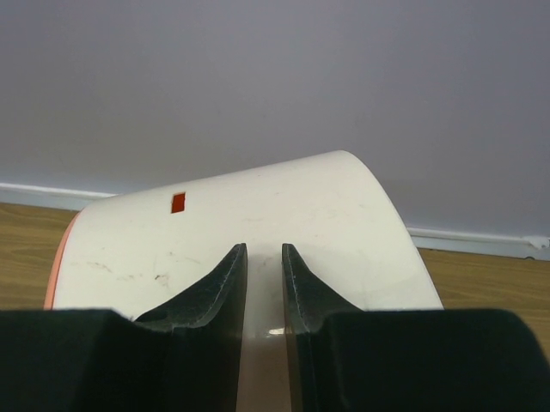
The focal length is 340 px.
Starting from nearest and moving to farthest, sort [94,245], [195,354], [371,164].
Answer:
[195,354] → [94,245] → [371,164]

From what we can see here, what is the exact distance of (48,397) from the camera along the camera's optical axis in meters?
0.030

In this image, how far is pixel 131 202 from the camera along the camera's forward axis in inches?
7.34

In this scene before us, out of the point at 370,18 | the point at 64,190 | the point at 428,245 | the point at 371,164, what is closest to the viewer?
the point at 370,18

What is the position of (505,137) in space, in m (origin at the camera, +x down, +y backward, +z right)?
(-0.065, -0.307, 0.210)

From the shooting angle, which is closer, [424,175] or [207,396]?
[207,396]

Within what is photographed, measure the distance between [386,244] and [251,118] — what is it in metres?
0.221

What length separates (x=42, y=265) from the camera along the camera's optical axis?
1.444ft

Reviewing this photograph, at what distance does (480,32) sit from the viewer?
23.6 cm

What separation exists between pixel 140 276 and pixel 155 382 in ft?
0.356

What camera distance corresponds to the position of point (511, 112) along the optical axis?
28.5 centimetres

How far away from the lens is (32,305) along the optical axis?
0.411 metres

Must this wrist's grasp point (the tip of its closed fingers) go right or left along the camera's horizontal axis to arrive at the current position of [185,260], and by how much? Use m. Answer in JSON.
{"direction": "left", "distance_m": 0.036}

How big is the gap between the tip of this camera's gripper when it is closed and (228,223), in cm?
2.8

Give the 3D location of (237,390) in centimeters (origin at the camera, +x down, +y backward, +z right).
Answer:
(6.7, -12.3, -1.5)

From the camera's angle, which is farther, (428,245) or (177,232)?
(428,245)

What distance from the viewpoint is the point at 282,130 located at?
341 millimetres

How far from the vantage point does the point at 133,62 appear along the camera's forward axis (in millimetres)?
301

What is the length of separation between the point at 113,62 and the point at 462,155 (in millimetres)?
343

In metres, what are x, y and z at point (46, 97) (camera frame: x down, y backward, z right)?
(-0.117, -0.352, -0.244)

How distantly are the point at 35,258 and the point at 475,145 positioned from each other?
54.4cm

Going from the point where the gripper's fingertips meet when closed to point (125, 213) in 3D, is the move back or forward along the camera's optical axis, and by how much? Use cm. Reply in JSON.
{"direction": "forward", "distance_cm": 2.9}

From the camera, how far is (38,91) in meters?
0.347

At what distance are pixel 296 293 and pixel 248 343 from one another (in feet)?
0.169

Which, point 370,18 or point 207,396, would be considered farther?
point 370,18

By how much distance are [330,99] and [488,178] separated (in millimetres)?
194

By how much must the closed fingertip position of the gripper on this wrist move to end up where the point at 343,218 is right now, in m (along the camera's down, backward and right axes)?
(-0.014, -0.017, 0.038)
